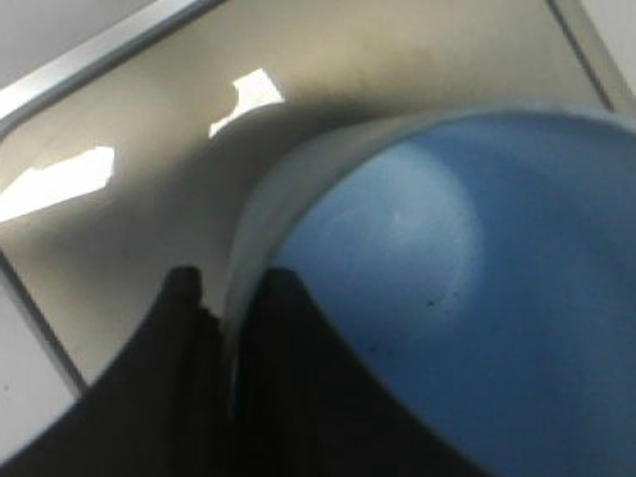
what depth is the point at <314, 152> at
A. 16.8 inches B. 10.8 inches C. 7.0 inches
C
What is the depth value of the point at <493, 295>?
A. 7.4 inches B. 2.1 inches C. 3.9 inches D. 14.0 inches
A
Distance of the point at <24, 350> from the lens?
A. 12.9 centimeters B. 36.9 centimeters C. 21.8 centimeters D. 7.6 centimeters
C
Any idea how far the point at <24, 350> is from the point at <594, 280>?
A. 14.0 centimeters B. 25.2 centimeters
A
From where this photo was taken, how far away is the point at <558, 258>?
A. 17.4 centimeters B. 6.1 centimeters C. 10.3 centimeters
A
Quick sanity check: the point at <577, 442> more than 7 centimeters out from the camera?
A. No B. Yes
B
